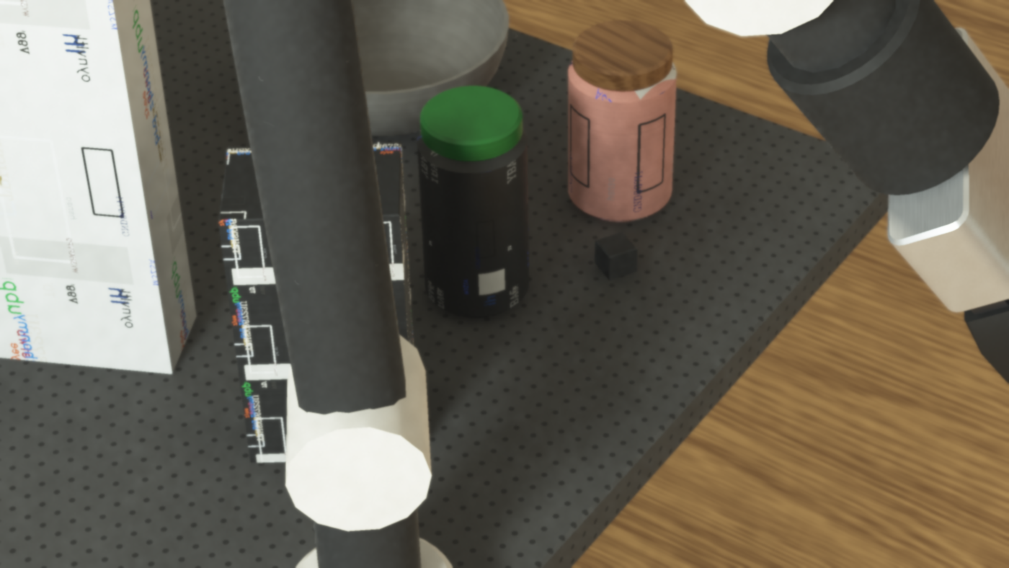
further back: the point at (375, 73) or the point at (858, 292) ... point at (858, 292)
the jar at pixel (621, 120) distance from viewpoint (centimeters) ... 131
depth reading for the point at (256, 90) (centimeters) ... 86
distance camera to the point at (269, 511) (centimeters) ... 118
